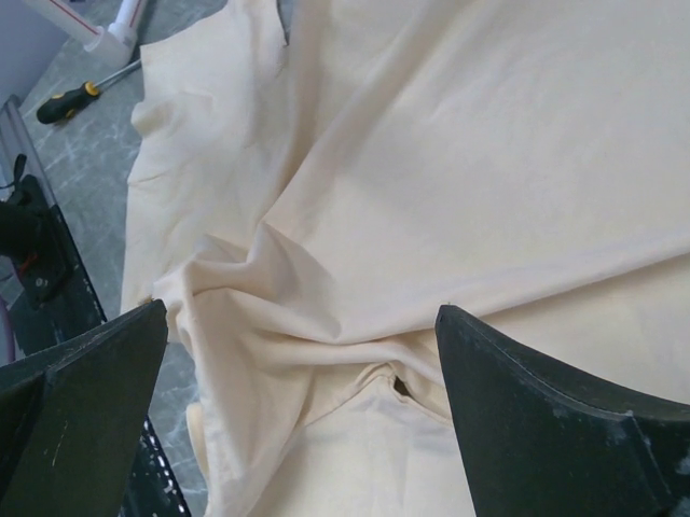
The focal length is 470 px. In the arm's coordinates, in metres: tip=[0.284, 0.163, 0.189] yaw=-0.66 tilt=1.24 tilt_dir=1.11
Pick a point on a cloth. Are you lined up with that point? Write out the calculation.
Cloth: at (487, 155)
Where the gripper would land, going straight down: (448, 363)
Offset right in the image ≈ 0.039 m
Offset up in the image ≈ 0.135 m
Image right, in the arm's axes = (cos(yaw), sin(yaw)) = (cos(-0.66), sin(-0.66)) = (0.790, -0.613)
Image up, in the arm's axes = (-sin(yaw), cos(yaw)) = (0.613, 0.790)
Move = offset right · image right + offset up · image up = 0.039 · (0.790, -0.613) + 0.135 · (0.613, 0.790) = (0.114, 0.083) m
New position = tip + move = (0.284, 0.163) + (0.114, 0.083) = (0.398, 0.246) m
Distance to move = √(0.114² + 0.083²) = 0.141 m
Lined up (within 0.02 m)? 0.141 ≥ 0.02, so no
